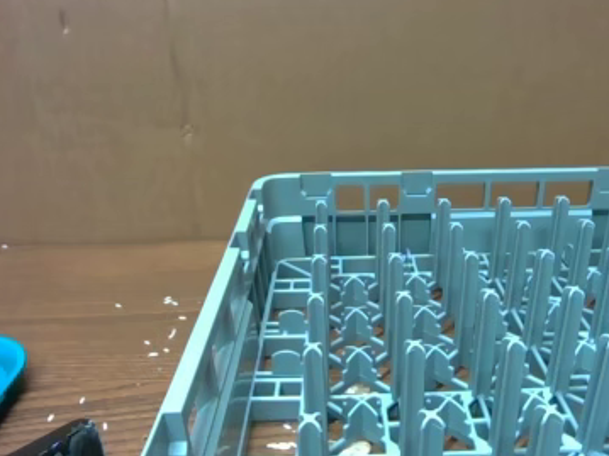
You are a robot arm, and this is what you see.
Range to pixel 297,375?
38.7 cm

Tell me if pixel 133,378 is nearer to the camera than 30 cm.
no

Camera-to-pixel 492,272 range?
46.9 cm

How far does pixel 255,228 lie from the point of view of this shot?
43.6 cm

